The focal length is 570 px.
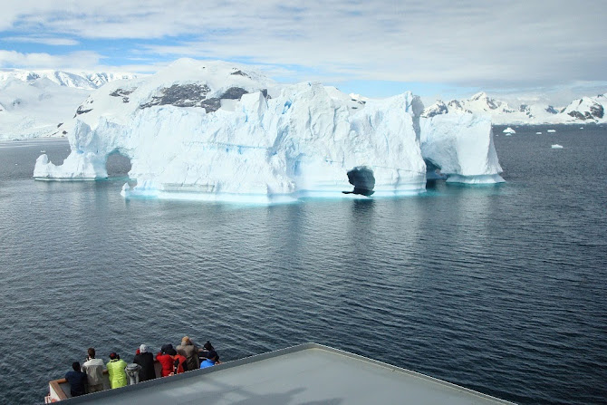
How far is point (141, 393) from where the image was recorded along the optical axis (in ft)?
32.9

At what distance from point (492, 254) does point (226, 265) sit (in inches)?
547

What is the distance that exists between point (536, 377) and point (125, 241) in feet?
83.0

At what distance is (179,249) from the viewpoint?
32406 millimetres

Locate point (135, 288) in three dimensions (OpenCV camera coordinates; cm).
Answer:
(-757, 388, 2575)

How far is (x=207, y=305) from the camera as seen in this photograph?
2339 cm

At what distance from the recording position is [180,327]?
2125 cm

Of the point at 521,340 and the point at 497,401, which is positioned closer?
the point at 497,401

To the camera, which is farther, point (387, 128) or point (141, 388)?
point (387, 128)

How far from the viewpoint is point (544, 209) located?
40.9 m

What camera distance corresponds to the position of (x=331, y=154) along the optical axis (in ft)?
160

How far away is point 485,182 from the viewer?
55.2 m

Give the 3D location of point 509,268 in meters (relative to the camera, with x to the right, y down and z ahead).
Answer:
(9.85, 3.16, 27.31)

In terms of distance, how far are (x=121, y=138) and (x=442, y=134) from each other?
3509 centimetres

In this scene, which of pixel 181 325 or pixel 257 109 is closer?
pixel 181 325

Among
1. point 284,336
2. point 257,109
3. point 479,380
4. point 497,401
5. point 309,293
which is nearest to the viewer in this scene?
point 497,401

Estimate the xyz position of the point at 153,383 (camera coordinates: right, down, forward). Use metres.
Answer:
(-2.71, 3.28, 10.34)

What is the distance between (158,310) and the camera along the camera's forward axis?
23000 millimetres

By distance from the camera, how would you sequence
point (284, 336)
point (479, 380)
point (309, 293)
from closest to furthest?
1. point (479, 380)
2. point (284, 336)
3. point (309, 293)

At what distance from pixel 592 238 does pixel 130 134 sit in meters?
47.2

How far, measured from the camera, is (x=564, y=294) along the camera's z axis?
925 inches

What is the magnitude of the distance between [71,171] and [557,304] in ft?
184

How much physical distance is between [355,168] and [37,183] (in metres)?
36.2
